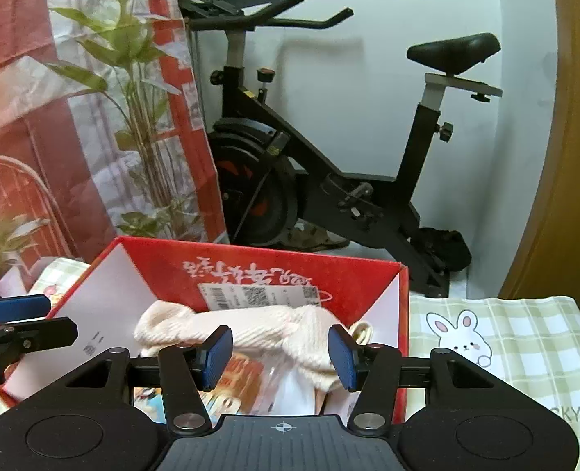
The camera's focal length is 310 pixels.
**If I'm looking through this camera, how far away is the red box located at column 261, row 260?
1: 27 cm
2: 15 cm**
1

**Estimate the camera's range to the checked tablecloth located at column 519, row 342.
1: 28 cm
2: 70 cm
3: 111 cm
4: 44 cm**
1

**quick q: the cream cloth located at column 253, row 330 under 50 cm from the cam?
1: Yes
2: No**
1

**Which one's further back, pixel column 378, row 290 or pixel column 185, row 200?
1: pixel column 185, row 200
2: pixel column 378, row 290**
1

